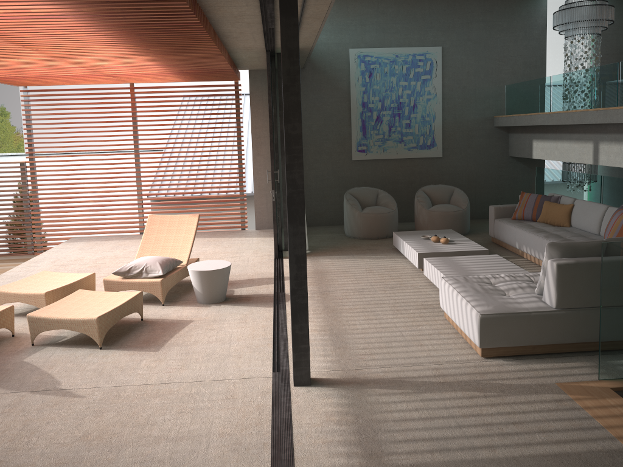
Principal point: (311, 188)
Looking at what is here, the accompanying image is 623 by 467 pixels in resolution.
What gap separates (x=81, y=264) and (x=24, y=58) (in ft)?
9.92

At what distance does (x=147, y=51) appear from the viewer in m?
6.10

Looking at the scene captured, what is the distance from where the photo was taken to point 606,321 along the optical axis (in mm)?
3713

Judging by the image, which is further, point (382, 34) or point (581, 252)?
point (382, 34)

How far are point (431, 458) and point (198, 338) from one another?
8.29ft

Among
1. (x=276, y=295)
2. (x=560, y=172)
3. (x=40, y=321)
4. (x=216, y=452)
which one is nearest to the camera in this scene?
(x=216, y=452)

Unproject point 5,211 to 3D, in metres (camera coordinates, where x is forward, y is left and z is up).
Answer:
(14.96, 8.53, -0.65)

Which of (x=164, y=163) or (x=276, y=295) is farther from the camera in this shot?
(x=164, y=163)

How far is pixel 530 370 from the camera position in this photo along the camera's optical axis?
3935mm

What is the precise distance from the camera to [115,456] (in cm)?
308

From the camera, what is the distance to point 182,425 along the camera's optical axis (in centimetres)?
338

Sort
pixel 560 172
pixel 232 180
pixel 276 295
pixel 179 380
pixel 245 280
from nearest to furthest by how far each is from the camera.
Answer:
pixel 179 380
pixel 276 295
pixel 245 280
pixel 560 172
pixel 232 180

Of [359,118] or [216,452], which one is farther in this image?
[359,118]

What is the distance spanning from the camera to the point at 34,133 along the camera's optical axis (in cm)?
976

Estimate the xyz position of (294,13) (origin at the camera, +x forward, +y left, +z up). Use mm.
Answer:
(3543, 114, 1152)

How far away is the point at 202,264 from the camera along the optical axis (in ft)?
19.4

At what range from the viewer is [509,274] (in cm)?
501

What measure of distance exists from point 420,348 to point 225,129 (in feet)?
41.2

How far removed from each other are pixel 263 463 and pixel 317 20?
4.27 m

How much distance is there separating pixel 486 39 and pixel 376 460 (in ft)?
28.9

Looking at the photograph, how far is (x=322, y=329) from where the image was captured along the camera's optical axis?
4.88 meters

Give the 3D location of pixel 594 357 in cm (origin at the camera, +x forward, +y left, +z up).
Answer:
(411, -217, -130)

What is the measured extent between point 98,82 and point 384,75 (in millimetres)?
5077
